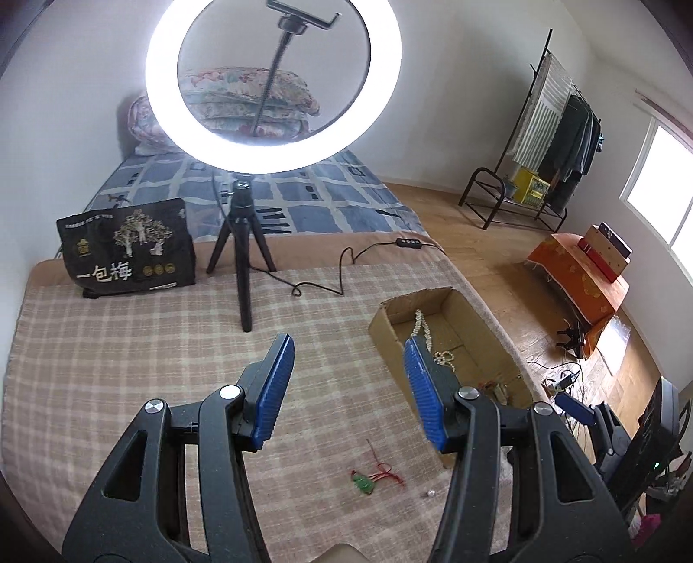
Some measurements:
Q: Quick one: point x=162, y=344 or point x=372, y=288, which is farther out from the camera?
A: point x=372, y=288
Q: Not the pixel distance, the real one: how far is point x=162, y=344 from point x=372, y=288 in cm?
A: 36.5 cm
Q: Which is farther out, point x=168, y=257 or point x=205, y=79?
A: point x=205, y=79
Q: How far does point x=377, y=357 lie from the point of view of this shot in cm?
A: 38.1 cm
